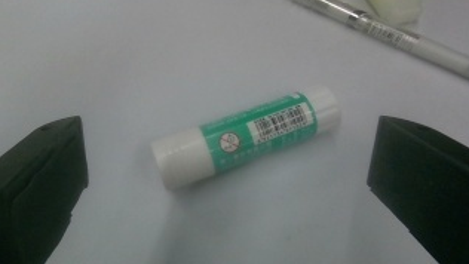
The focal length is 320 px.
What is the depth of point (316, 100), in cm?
16.1
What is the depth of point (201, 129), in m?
0.157
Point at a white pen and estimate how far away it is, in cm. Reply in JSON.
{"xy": [407, 40], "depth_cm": 19.9}
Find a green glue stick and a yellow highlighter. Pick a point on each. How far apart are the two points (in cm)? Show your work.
Green glue stick: at (202, 152), depth ≈ 15.1 cm
Yellow highlighter: at (394, 2), depth ≈ 21.0 cm
Offset across the image ≈ 15.6 cm
Depth offset = 21.0 − 15.1 = 5.9 cm
Total distance = √(offset across the image² + depth offset²) = √(15.6² + 5.9²) = 16.7 cm
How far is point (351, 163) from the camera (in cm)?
17.1
